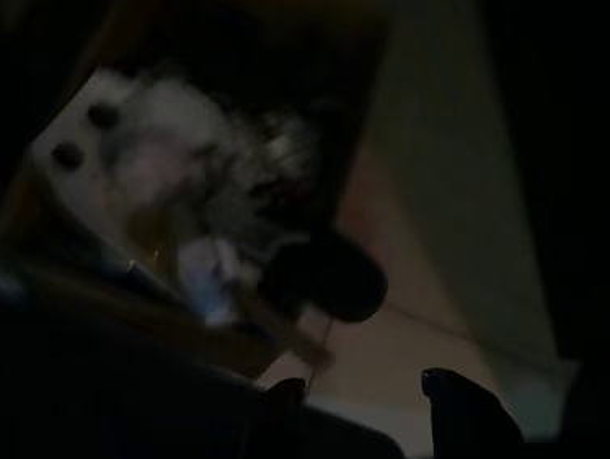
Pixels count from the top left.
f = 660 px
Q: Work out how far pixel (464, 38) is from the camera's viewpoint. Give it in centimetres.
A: 92.6 cm.
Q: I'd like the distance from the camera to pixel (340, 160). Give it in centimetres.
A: 68.0 cm.
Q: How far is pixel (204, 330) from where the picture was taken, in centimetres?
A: 58.5 cm.
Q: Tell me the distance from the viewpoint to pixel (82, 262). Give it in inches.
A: 23.8 in.
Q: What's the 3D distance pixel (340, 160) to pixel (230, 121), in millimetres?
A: 117 mm.
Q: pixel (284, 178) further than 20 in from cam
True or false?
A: True.
